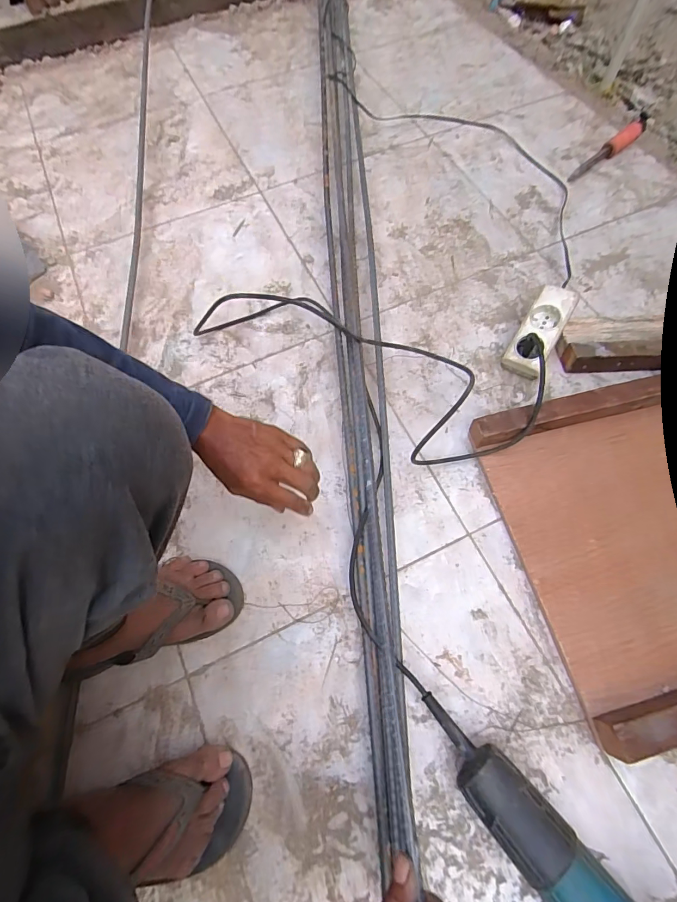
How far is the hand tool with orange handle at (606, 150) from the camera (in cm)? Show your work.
Edges: (569, 183), (648, 116)
Actual size ≈ 21.4 cm
Size in the image = √((648 - 569)² + (183 - 116)²) = 104 px
Focal length ≈ 430 px
Depth = focal length · actual size / size in the image = 430 · 21.4 / 104 = 88.5 cm
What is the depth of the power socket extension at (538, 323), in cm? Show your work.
Edges: (565, 288), (517, 374)
Actual size ≈ 15.1 cm
Size in the image = √((565 - 517)² + (374 - 288)²) = 98 px
Depth = focal length · actual size / size in the image = 430 · 15.1 / 98 = 66.3 cm
